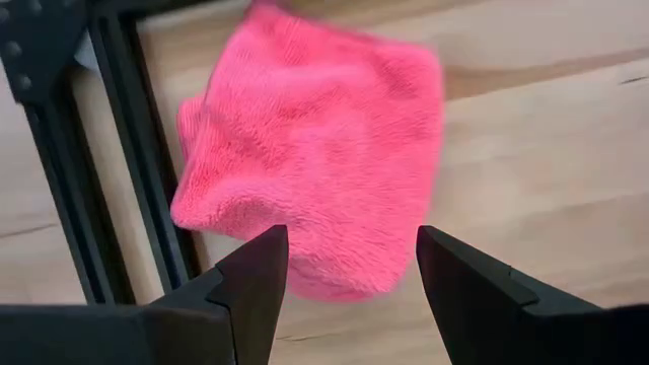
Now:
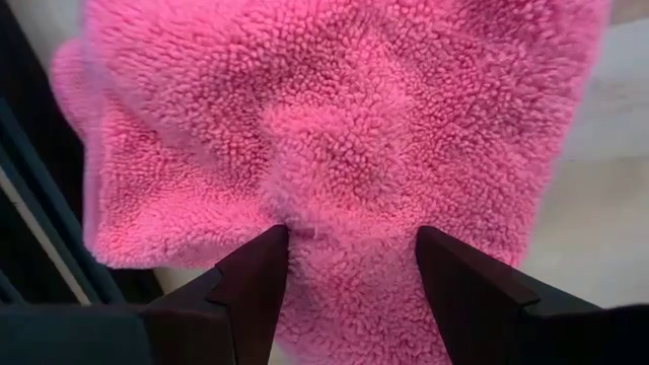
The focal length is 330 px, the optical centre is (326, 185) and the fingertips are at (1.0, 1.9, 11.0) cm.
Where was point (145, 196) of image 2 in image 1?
[213, 180]
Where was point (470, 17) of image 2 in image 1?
[388, 92]
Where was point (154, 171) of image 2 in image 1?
[223, 165]
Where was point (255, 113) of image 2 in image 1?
[286, 132]
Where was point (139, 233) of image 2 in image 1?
[205, 201]
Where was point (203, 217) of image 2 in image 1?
[244, 188]
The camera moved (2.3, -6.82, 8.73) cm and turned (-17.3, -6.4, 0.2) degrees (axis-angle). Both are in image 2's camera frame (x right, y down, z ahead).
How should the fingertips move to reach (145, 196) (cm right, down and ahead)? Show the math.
Match in image 1: (213, 180)
Lens distortion: small
With the camera's turn undone = (213, 180) rotated by (17.3, 6.4, -0.2) degrees = (248, 79)
Shift in y = 79 - 196 = -117 px
Pixels from centre = 79 - 185 = -106 px
Depth = (focal length * move down - pixels from centre * move ahead) / shift = (330 * (-6.82) - (-106) * 8.73) / (-117) = (-2250.6 - (-925.38)) / (-117) = -1325.22 / (-117) = 11.3 cm
Right of the camera = (x - centre x) * depth / focal length = (145 - 326) * 11.3 / 330 = -6.2 cm
Down from the camera = (y - centre y) * depth / focal length = (196 - 185) * 11.3 / 330 = 0.4 cm
From the fingertips = (right, down, depth) - fingertips = (-6.2, 0.4, 11.3) - (1.0, 1.9, 11.0) = (-7.2, -1.5, 0.3) cm
Between the fingers? no
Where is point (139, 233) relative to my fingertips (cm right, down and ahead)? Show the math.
Match in image 1: (205, 201)
Lens distortion: small
With the camera's turn undone = (205, 201) rotated by (17.3, 6.4, -0.2) degrees = (242, 101)
Shift in y = 101 - 233 = -132 px
Pixels from centre = 101 - 185 = -84 px
Depth = (focal length * move down - pixels from centre * move ahead) / shift = (330 * (-6.82) - (-84) * 8.73) / (-132) = (-2250.6 - (-733.32)) / (-132) = -1517.28 / (-132) = 11.5 cm
Right of the camera = (x - centre x) * depth / focal length = (139 - 326) * 11.5 / 330 = -6.5 cm
Down from the camera = (y - centre y) * depth / focal length = (233 - 185) * 11.5 / 330 = 1.7 cm
From the fingertips = (right, down, depth) - fingertips = (-6.5, 1.7, 11.5) - (1.0, 1.9, 11.0) = (-7.5, -0.2, 0.5) cm
Between the fingers? no
